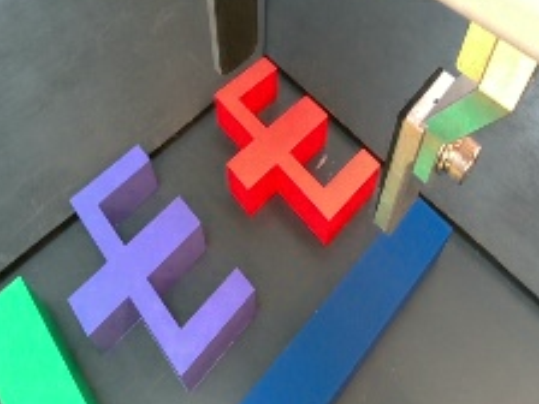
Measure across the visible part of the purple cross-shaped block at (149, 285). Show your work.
Real size ~ 15.7 cm
Edge pixels: (77, 196), (213, 364)
Size in the image = sqrt((213 - 77)**2 + (364 - 196)**2) = 216 px
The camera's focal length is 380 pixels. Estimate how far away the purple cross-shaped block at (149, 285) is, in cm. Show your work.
Distance from the camera = focal length * real size / size in the image = 380 * 15.7 / 216 = 27.6 cm
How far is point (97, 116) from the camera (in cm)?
33.9
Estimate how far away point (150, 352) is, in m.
0.284
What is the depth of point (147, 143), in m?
0.365
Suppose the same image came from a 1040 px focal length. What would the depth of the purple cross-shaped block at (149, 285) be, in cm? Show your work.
Distance from the camera = focal length * real size / size in the image = 1040 * 15.7 / 216 = 75.6 cm
